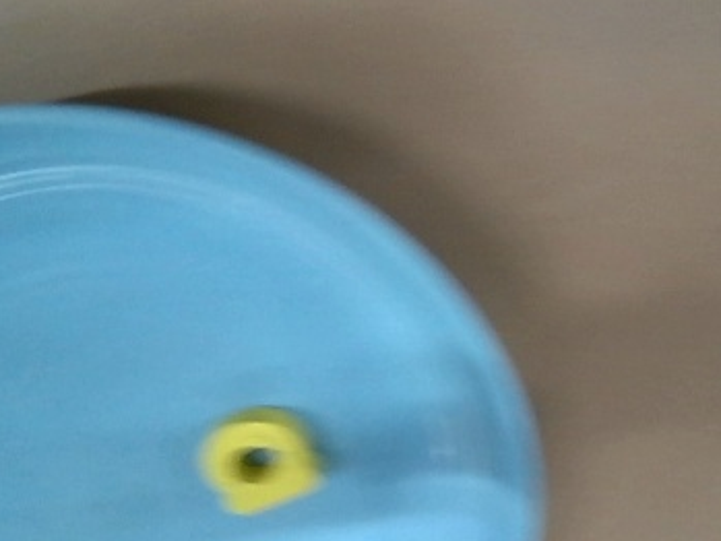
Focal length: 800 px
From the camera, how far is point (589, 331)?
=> about 19.6 cm
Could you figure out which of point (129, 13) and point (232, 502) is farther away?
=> point (232, 502)
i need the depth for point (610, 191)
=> about 18.4 cm
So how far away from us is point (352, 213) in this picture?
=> about 17.1 cm
